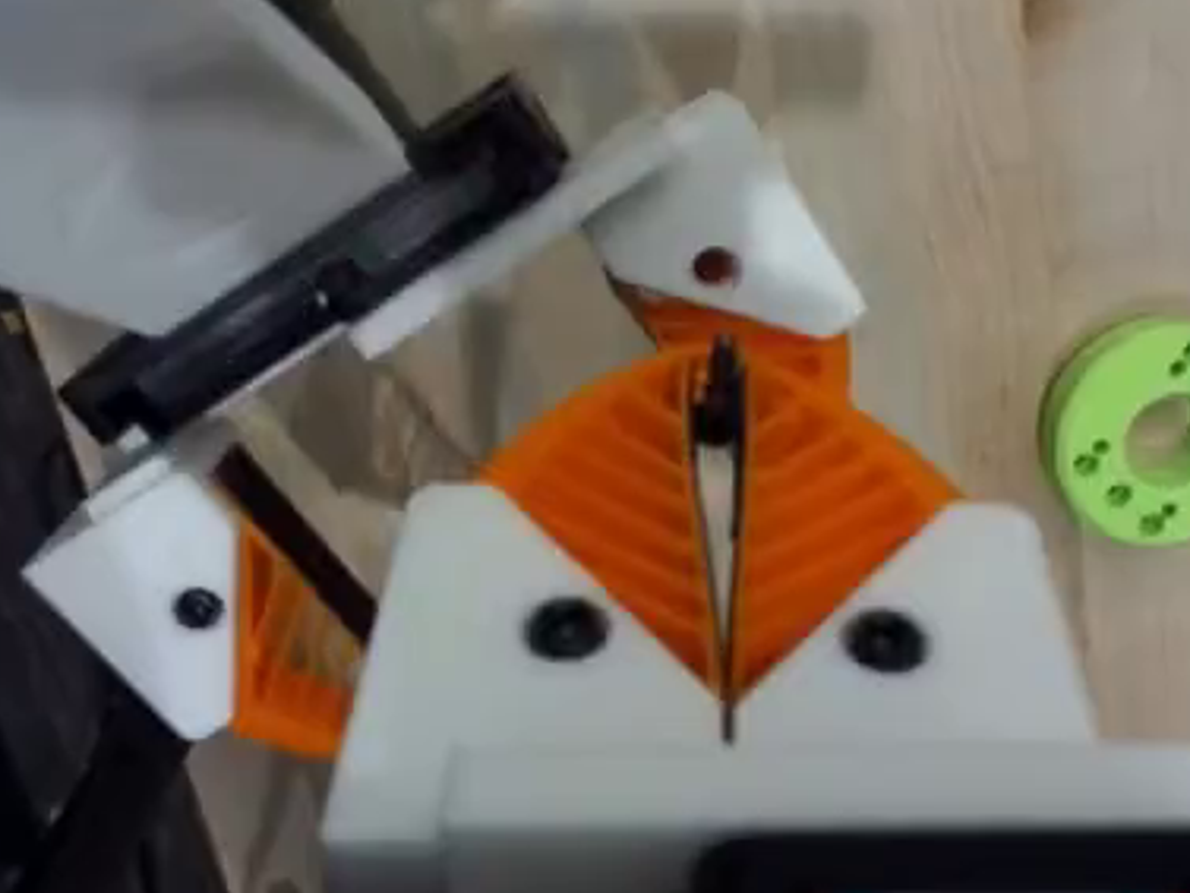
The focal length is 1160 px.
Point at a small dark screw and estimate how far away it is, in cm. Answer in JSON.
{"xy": [566, 626], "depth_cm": 14.1}
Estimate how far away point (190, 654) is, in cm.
24.1
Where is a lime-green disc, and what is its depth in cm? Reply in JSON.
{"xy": [1163, 424], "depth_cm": 44.7}
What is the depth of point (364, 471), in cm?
42.0
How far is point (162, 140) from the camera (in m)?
0.161
